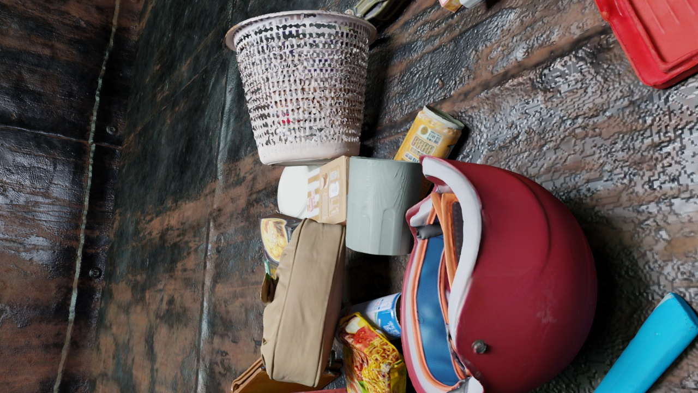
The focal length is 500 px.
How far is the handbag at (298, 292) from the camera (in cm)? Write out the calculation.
Endpoints: (315, 221), (286, 382)
Physical span: about 20.9 cm
Span in the image = sqrt((315 - 286)^2 + (382 - 221)^2) = 164 px
Distance from the camera = focal length * physical span / span in the image = 500 * 20.9 / 164 = 63.7 cm
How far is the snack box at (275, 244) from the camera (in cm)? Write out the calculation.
Endpoints: (293, 217), (266, 273)
Physical span: about 10.5 cm
Span in the image = sqrt((293 - 266)^2 + (273 - 217)^2) = 62 px
Distance from the camera = focal length * physical span / span in the image = 500 * 10.5 / 62 = 84.7 cm
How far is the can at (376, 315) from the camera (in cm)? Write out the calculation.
Endpoints: (345, 315), (399, 315)
Physical span: about 6.9 cm
Span in the image = 399 - 345 = 54 px
Distance from the camera = focal length * physical span / span in the image = 500 * 6.9 / 54 = 63.9 cm
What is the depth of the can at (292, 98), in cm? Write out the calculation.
Endpoints: (270, 105), (319, 105)
Physical span: about 8.8 cm
Span in the image = 319 - 270 = 49 px
Distance from the camera = focal length * physical span / span in the image = 500 * 8.8 / 49 = 89.8 cm
